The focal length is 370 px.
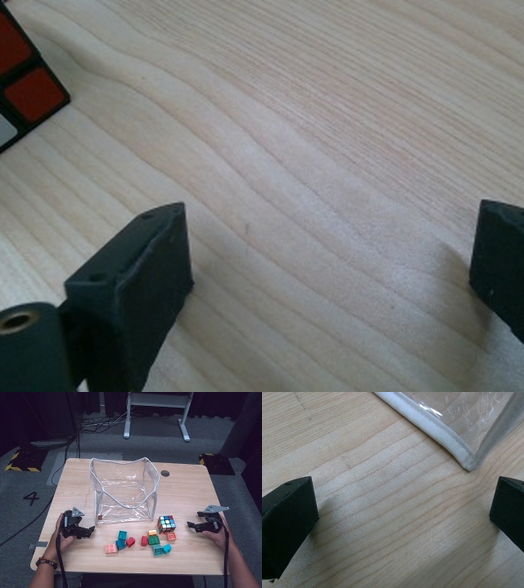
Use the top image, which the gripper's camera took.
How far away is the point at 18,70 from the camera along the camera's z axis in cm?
12.1

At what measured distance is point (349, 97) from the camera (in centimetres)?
13.2

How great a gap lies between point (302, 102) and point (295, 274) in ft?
0.208

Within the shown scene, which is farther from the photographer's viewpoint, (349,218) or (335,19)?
(335,19)

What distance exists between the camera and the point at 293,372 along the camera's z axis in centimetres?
9.1

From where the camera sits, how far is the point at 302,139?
0.411 ft

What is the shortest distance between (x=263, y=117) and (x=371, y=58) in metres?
0.050

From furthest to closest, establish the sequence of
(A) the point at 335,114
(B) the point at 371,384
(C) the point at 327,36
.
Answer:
1. (C) the point at 327,36
2. (A) the point at 335,114
3. (B) the point at 371,384

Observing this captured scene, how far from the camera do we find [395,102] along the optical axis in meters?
0.129

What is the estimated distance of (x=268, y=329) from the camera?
96 mm

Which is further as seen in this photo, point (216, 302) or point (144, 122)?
point (144, 122)

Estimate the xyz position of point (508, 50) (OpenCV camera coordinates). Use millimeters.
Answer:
(98, -58, 138)

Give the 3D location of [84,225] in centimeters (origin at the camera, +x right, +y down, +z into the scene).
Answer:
(-5.3, 0.9, 11.6)

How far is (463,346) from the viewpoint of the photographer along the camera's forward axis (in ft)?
0.291

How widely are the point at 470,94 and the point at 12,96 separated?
6.05 inches

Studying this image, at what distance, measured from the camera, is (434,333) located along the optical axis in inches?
3.59

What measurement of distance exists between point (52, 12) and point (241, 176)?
12.3 cm

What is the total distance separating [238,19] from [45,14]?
0.084 m

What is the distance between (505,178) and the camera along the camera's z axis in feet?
0.363

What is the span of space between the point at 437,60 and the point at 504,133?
0.040 m

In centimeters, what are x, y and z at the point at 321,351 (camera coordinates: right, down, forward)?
(1.5, 3.9, 9.2)

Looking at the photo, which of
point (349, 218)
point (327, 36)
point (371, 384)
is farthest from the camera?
point (327, 36)

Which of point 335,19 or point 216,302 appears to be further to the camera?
point 335,19
